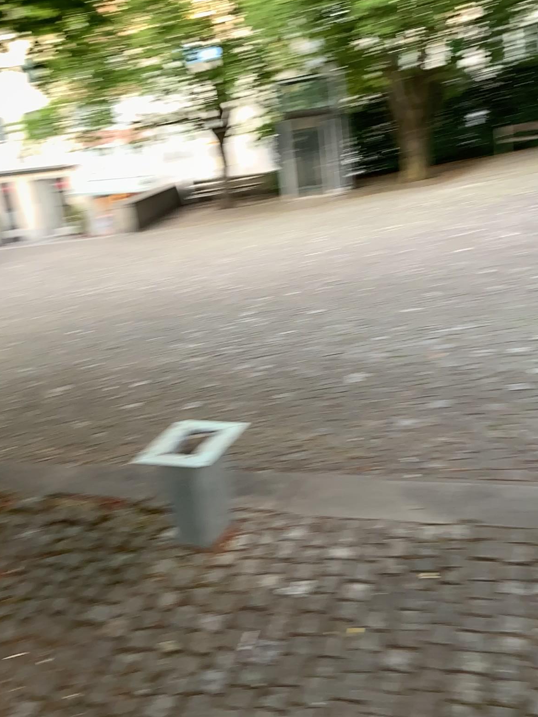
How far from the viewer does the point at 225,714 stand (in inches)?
80.3

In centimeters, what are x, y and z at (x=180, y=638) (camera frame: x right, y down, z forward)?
(-28, 90, 237)

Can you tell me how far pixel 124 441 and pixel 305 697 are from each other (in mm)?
2983

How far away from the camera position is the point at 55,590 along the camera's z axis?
2.69 meters

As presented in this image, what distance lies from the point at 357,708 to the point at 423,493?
1.25 meters

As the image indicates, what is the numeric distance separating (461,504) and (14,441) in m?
3.02

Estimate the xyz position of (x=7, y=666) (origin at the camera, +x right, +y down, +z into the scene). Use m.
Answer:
(-0.84, 0.98, 2.36)

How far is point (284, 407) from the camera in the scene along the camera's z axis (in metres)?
4.82

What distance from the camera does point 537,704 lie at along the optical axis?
76.4 inches

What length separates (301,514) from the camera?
3.07 m

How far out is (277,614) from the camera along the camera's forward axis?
7.98 feet

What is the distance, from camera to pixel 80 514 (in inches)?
126

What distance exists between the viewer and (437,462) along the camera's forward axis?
3.63m

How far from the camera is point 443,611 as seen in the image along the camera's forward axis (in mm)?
2339

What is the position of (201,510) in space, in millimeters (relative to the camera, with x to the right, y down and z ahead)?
(-260, 586, 2840)

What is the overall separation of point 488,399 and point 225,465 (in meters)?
2.06
